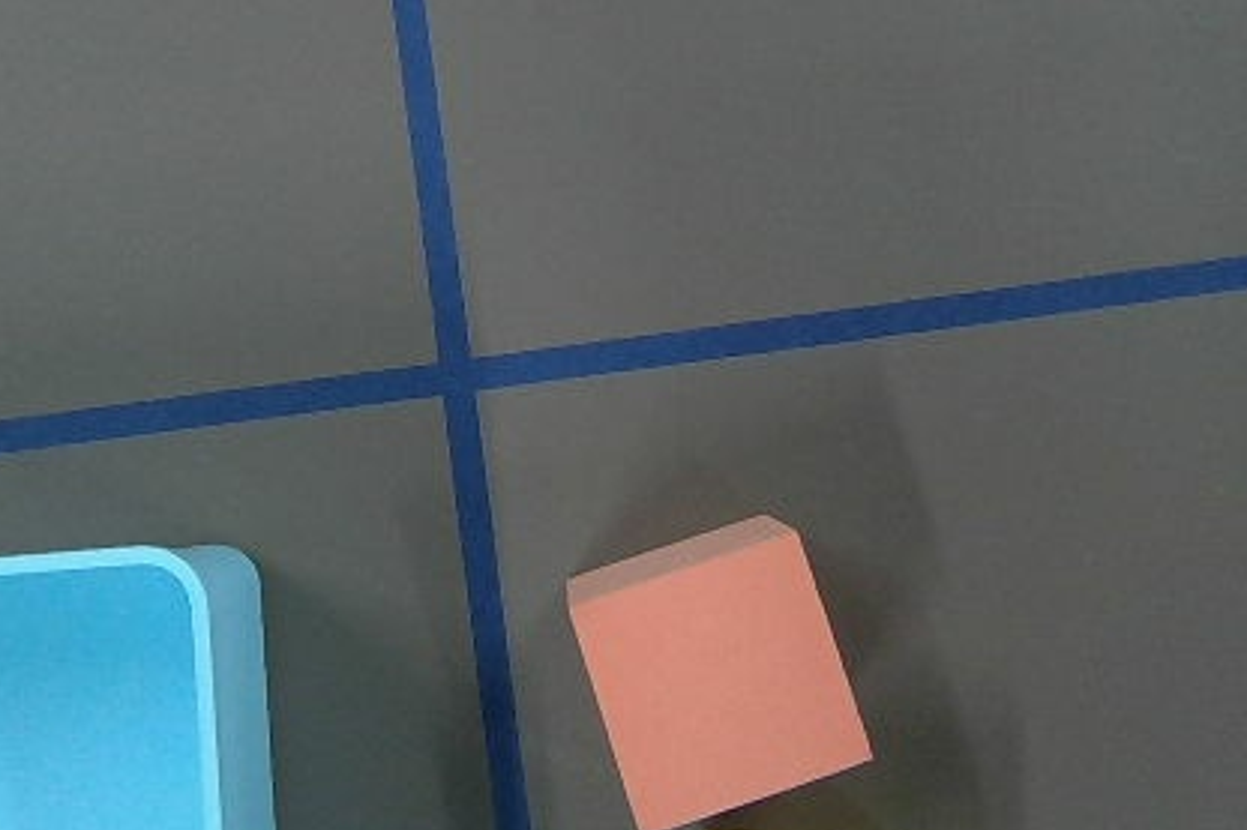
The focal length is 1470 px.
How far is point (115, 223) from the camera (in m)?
0.44
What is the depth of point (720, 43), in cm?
44.8
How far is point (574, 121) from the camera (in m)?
0.45
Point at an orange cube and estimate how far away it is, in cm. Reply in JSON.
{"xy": [711, 651], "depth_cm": 36.7}
